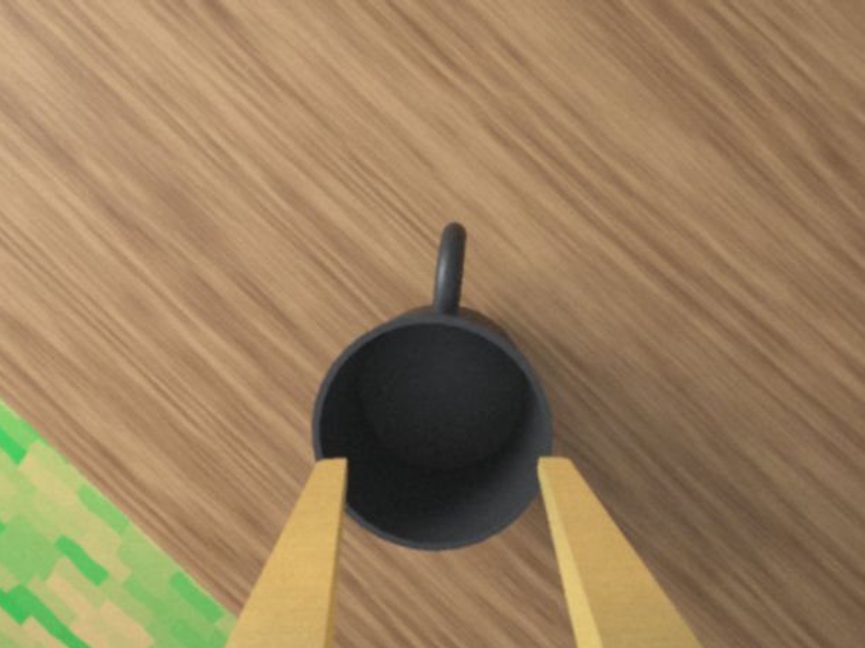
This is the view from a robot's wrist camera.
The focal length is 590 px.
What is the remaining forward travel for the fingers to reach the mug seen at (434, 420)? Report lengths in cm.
13.0
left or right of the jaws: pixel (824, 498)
right
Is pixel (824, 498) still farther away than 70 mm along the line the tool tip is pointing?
Yep
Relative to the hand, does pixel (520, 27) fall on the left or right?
right
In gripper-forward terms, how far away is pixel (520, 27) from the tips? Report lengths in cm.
22.0
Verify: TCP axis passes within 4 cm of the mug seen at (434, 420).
Nope
